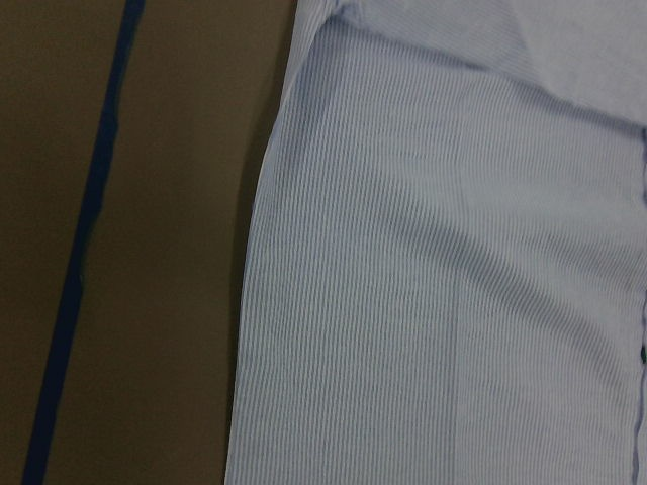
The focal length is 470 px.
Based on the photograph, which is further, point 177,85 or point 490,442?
point 490,442

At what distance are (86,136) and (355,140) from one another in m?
0.143

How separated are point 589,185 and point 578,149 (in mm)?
24

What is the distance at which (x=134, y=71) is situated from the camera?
0.251 m

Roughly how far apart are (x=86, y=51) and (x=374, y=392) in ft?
0.792

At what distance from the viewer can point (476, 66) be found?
0.949ft

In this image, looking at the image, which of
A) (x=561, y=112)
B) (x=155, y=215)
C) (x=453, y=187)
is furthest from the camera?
(x=561, y=112)

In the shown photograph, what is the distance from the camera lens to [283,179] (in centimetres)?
25.8

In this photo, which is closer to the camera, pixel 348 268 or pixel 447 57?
pixel 348 268

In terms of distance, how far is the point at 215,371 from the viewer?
0.252m

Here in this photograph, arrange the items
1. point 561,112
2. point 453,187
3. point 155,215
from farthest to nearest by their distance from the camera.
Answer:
point 561,112
point 453,187
point 155,215

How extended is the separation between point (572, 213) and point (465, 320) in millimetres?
98

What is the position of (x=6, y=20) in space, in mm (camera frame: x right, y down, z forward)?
(-165, -117, 242)

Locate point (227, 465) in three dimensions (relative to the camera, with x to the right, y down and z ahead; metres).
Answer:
(-0.051, 0.117, 0.251)

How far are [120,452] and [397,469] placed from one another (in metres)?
0.149

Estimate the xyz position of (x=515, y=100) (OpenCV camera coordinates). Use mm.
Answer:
(119, -90, 293)

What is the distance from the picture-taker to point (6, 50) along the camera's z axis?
9.47 inches

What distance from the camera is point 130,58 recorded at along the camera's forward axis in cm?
25.1

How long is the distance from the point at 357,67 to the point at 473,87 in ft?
0.241

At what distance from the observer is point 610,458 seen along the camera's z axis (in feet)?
0.968

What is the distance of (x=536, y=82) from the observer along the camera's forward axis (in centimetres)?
29.6

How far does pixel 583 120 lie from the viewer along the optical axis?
11.90 inches

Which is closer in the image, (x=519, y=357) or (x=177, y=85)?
(x=177, y=85)
